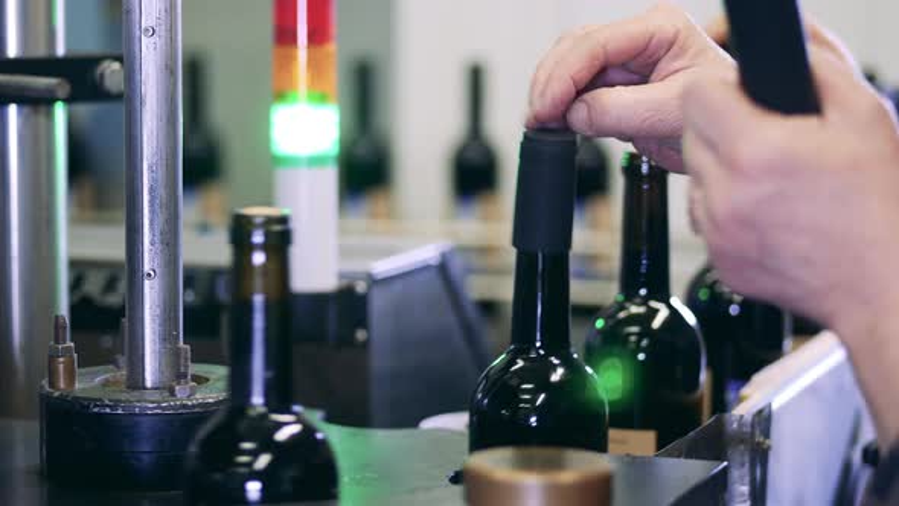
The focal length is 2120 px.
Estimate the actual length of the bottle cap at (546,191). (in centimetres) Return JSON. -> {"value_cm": 6.7}
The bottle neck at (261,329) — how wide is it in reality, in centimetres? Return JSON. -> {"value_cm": 2.7}
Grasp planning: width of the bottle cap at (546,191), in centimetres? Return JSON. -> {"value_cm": 3.1}
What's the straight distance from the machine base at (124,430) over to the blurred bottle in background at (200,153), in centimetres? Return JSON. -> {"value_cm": 219.5}
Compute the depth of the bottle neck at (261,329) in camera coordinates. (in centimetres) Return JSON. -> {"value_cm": 96.3}
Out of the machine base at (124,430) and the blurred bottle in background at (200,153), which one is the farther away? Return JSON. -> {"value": "blurred bottle in background"}
